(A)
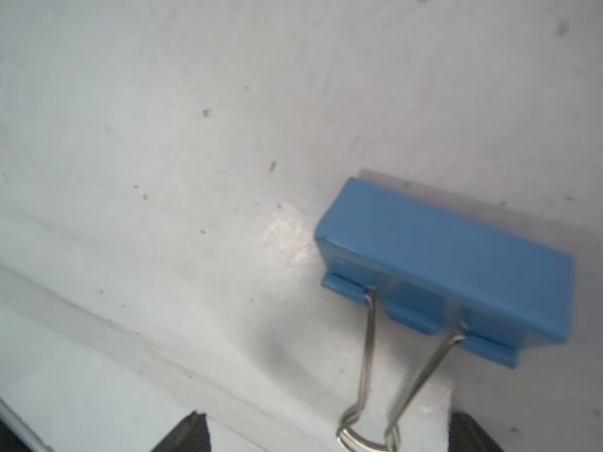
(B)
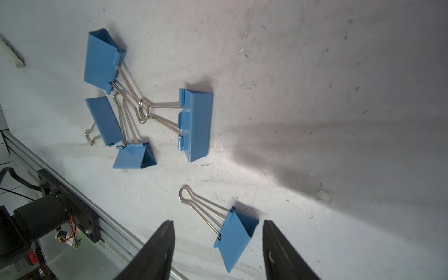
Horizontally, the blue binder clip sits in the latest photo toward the left.
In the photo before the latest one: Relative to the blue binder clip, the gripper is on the left.
